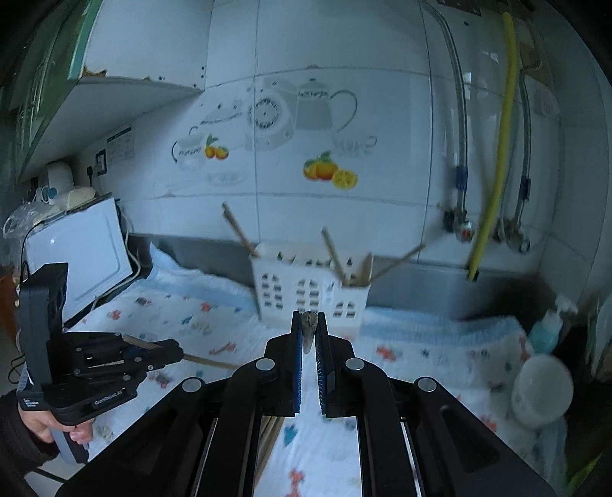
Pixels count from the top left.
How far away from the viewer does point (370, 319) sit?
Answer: 43.6 centimetres
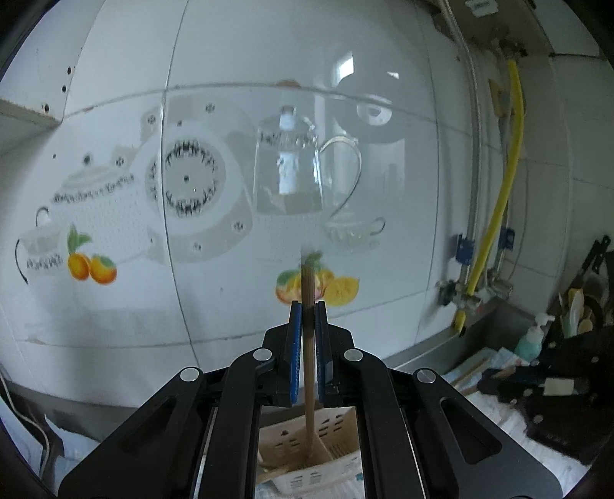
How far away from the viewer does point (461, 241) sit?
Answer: 30.3 centimetres
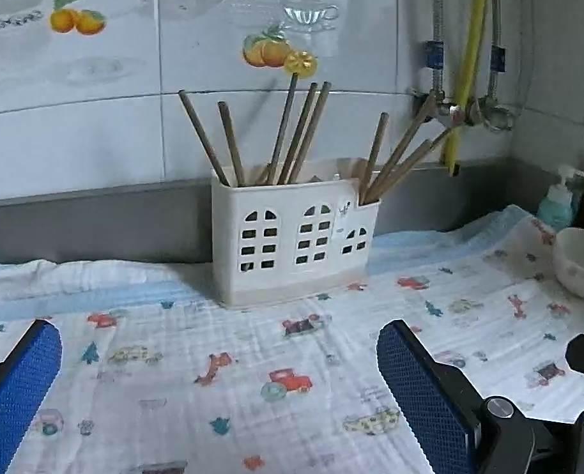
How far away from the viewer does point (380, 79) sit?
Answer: 51.6 centimetres
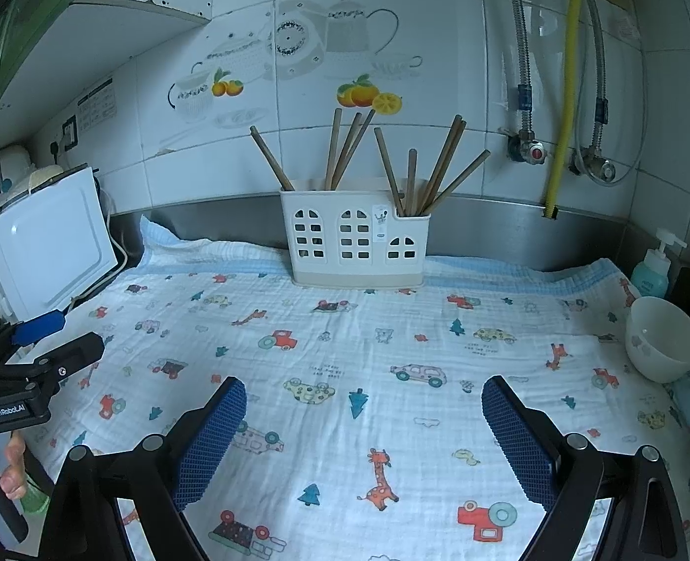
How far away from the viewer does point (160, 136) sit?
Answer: 47.7 centimetres
